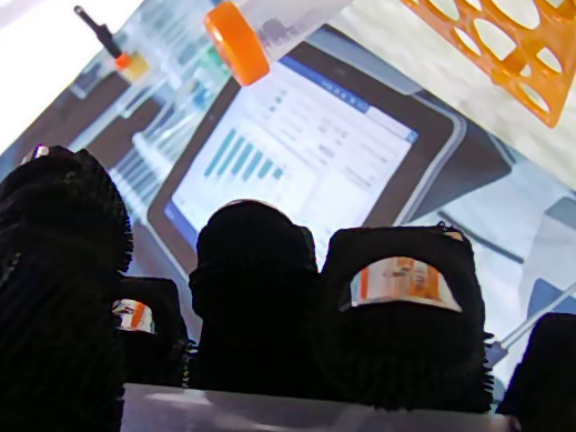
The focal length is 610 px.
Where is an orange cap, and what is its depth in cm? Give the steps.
Location: (230, 30)
Endpoints: (215, 8), (259, 78)
Apparent span = √((259 - 215)² + (78 - 8)²) = 83 px
Real span ≈ 3.3 cm
Distance = focal length × real span / apparent span = 610 × 3.3 / 83 = 24.3 cm
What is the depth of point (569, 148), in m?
0.420
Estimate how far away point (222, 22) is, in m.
0.246
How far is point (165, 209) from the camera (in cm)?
90.2
